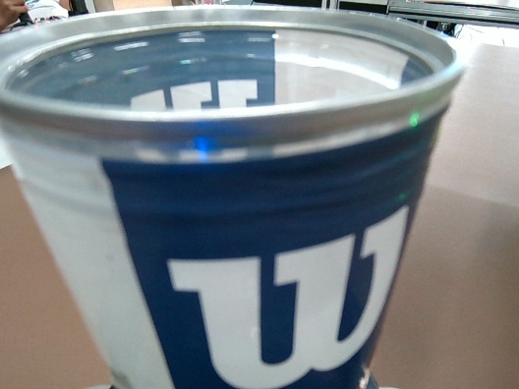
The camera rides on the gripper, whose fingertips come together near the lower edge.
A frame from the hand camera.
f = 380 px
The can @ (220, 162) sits 12.9 cm from the gripper's fingertips.
